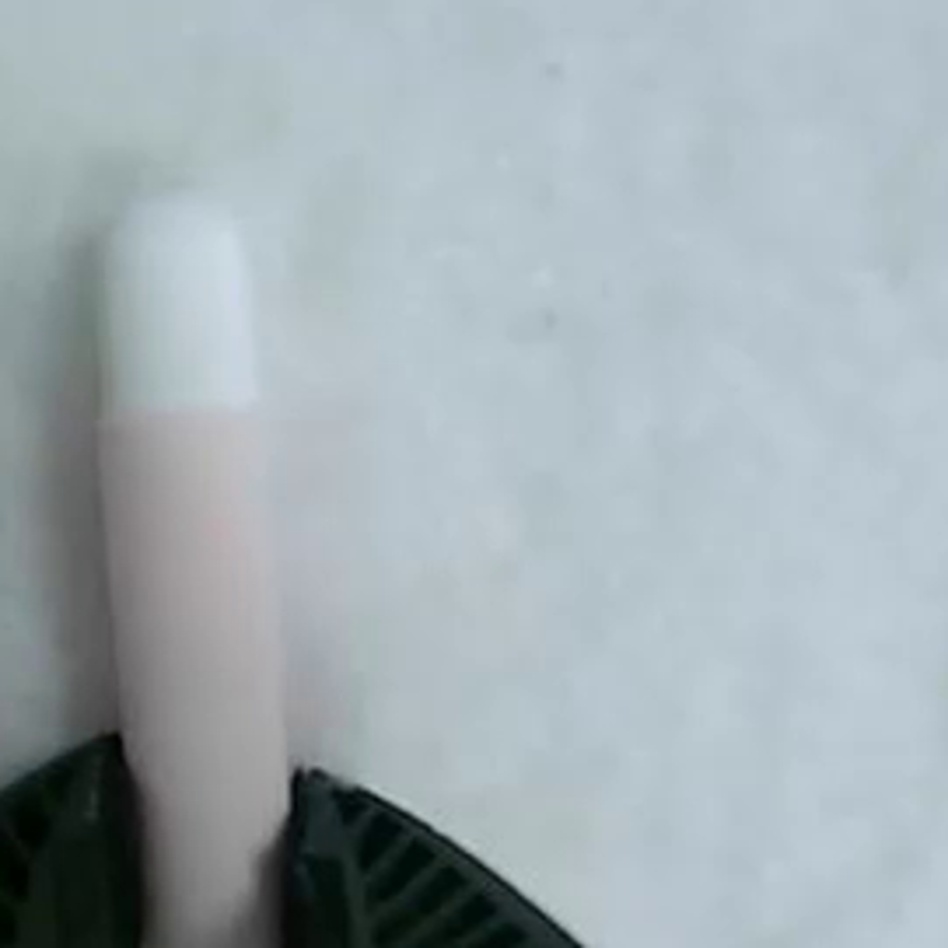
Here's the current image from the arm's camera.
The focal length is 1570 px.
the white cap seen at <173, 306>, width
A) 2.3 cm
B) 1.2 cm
B) 1.2 cm
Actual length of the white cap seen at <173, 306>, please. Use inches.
0.7 in
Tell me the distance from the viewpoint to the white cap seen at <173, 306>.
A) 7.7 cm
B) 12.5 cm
B) 12.5 cm
